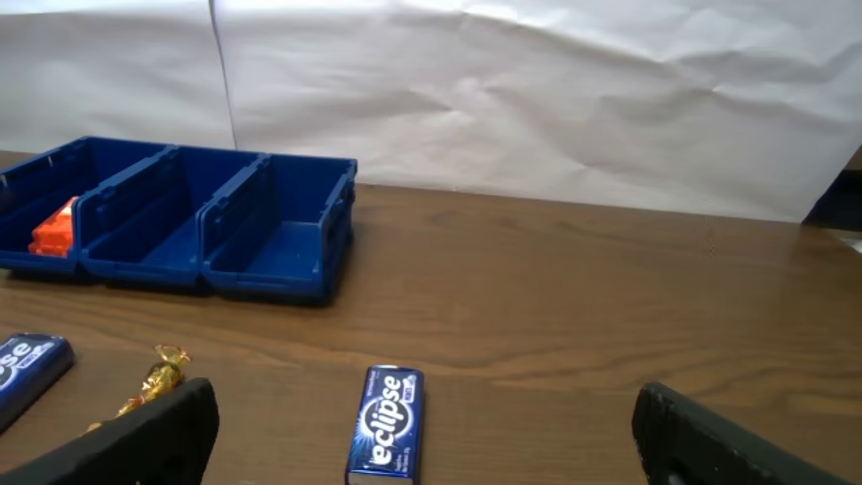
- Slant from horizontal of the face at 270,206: 88 deg
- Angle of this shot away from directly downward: 60 deg
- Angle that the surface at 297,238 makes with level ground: 1 deg
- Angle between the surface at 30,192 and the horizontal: 89 deg
